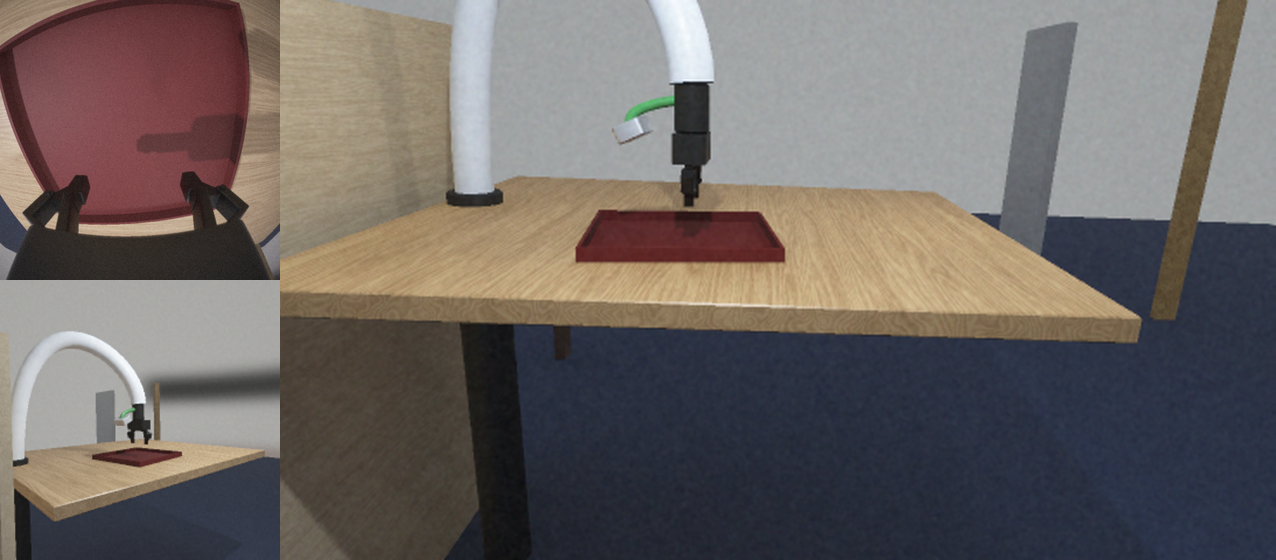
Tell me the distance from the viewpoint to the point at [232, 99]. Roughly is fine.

Looks like 13 centimetres.

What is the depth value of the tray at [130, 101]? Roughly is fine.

Roughly 13 centimetres.

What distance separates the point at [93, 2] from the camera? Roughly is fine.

The point at [93, 2] sits about 8 centimetres away.

